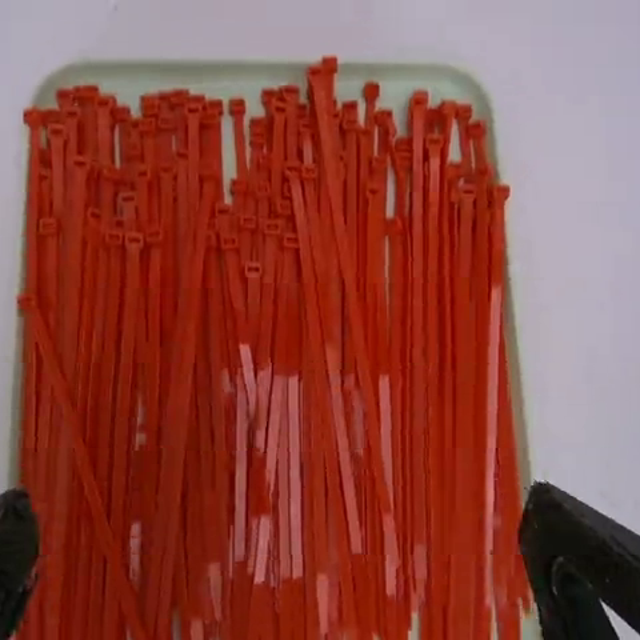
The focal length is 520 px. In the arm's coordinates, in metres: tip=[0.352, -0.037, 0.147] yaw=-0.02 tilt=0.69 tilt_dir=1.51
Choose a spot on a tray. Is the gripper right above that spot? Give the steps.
Tray: at (239, 70)
Going straight down, the gripper lands at: (270, 471)
Offset right in the image ≈ -0.018 m
Offset up in the image ≈ 0.229 m
Image right, in the arm's axes = (cos(yaw), sin(yaw)) = (cos(-0.02), sin(-0.02)) = (1.000, -0.020)
Image up, in the arm's axes = (-sin(yaw), cos(yaw)) = (0.020, 1.000)
Move = offset right × image right + offset up × image up = -0.018 × (1.000, -0.020) + 0.229 × (0.020, 1.000) = (-0.013, 0.229) m
Target = tip + move = (0.352, -0.037) + (-0.013, 0.229) = (0.339, 0.192) m
Distance to move = √((-0.013)² + 0.229²) = 0.229 m
Lined up (within 0.02 m)? 0.229 ≥ 0.02, so no
